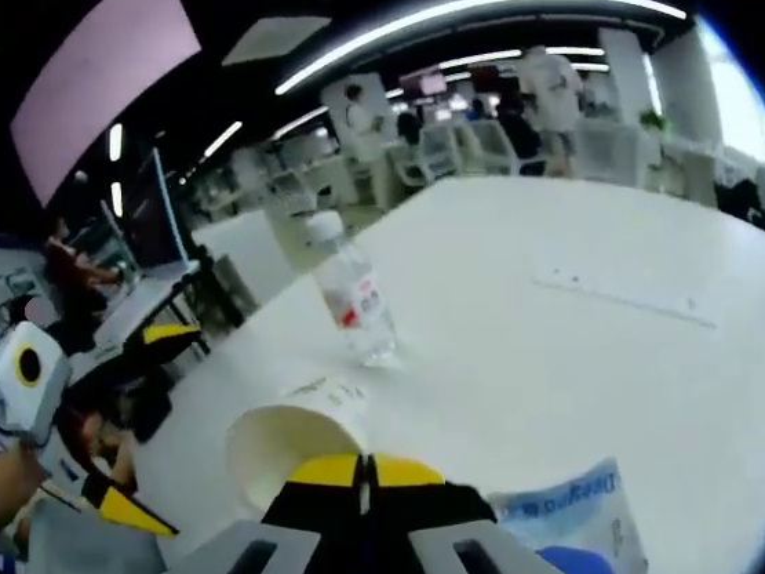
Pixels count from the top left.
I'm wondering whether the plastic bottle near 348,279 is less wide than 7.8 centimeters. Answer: Yes.
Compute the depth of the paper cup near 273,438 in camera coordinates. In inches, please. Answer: 4.7 inches.
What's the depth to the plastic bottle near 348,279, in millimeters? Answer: 270 millimeters.
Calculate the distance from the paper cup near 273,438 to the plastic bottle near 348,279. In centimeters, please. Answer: 17.8 centimeters.
